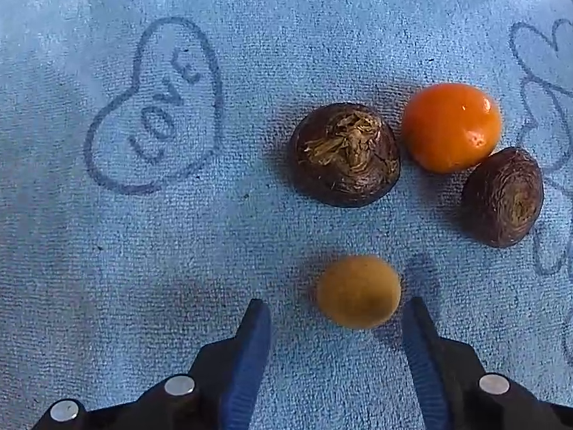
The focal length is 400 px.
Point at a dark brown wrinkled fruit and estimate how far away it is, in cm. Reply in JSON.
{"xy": [345, 157], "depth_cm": 13.6}
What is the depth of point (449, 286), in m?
0.154
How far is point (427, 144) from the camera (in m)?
0.145
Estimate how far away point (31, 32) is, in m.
0.138
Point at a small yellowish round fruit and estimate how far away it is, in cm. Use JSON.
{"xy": [359, 289], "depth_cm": 12.7}
